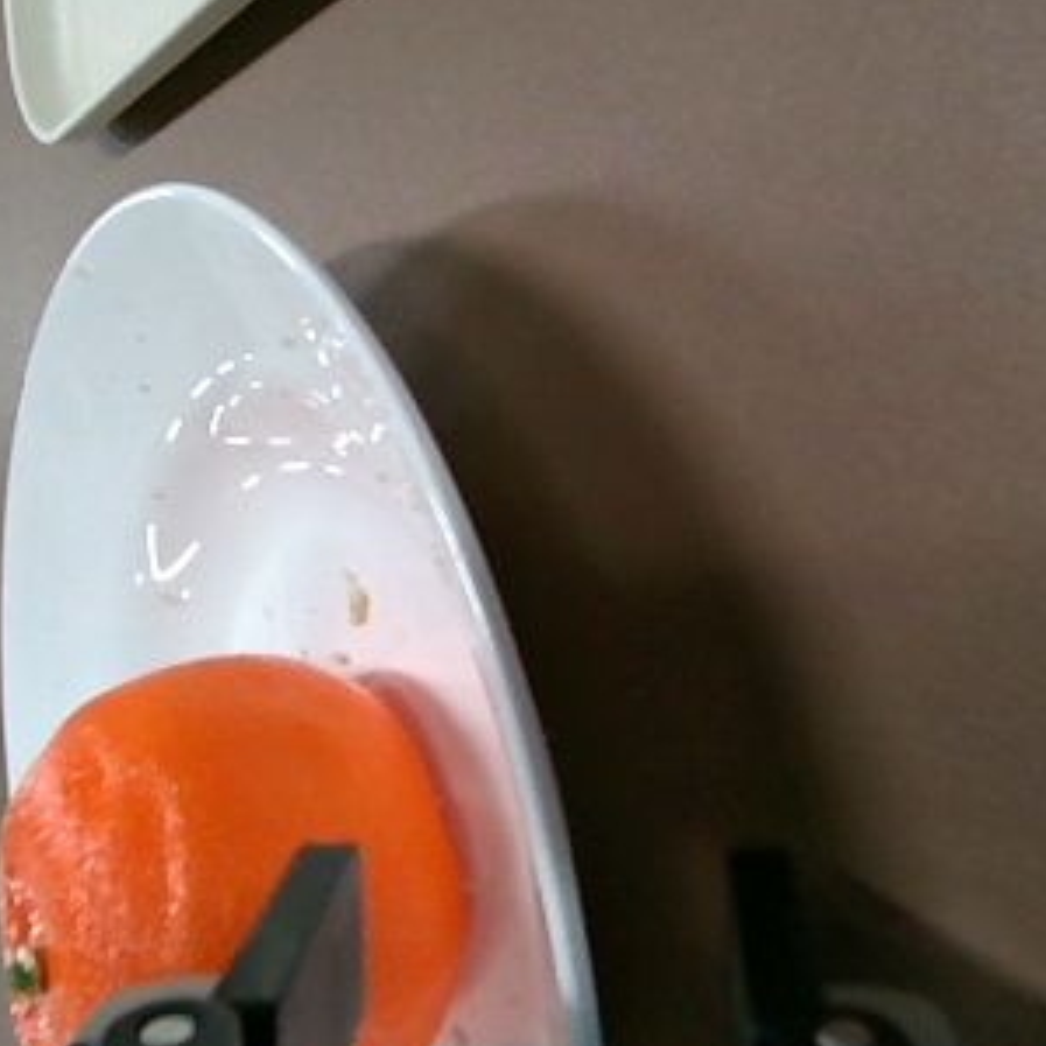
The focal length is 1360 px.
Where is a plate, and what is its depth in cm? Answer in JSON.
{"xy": [208, 460], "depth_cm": 25.2}
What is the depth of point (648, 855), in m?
0.179
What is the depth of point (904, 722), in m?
0.144
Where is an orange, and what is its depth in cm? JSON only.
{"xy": [187, 848], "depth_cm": 17.4}
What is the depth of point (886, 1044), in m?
0.114
